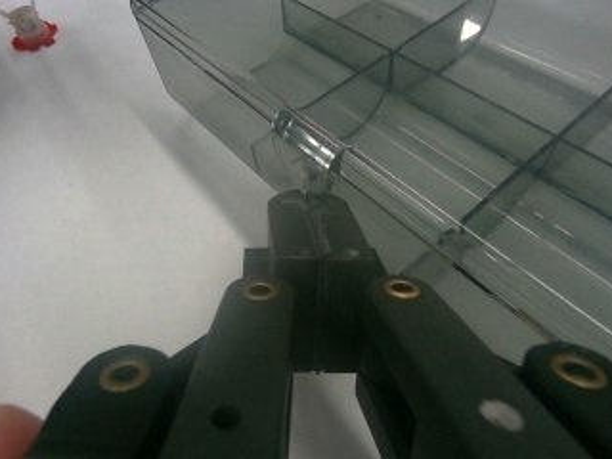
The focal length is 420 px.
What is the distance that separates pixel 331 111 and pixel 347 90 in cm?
1.0

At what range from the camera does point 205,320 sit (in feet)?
0.399

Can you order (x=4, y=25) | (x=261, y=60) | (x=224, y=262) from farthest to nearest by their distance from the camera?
(x=4, y=25), (x=261, y=60), (x=224, y=262)

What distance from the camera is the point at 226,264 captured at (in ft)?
0.432

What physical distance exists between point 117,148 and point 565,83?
0.576 ft

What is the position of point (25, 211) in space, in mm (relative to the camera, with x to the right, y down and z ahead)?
(-108, -7, 151)

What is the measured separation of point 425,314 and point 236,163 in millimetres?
107

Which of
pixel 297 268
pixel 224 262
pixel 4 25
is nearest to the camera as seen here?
pixel 297 268

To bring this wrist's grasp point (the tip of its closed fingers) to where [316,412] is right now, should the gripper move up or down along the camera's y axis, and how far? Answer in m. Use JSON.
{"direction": "down", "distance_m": 0.038}

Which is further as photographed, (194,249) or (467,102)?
(467,102)

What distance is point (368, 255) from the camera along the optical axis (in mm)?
80

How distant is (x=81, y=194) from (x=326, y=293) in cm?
12.0

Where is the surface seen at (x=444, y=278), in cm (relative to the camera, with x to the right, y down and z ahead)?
(3.5, 1.3, 10.9)

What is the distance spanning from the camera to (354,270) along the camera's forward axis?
0.079 m

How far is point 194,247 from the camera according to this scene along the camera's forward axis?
0.447 ft

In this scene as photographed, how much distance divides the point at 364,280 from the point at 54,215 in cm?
12.7

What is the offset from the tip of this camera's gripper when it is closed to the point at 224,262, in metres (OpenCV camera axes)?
(-0.026, 0.002, 0.019)

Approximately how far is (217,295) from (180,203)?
4.1 centimetres

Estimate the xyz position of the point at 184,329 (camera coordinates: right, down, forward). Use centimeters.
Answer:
(-3.6, 3.0, 12.0)

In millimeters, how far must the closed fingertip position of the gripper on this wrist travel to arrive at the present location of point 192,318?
40

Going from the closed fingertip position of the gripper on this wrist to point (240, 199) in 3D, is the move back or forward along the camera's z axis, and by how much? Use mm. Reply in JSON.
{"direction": "forward", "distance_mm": 34}

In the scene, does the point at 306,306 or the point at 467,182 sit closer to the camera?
the point at 306,306

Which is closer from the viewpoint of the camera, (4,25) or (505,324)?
(505,324)

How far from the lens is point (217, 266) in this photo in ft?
0.432

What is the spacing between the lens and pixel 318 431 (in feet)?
0.341

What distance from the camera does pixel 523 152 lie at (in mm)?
145

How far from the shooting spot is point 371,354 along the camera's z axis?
7.4 centimetres
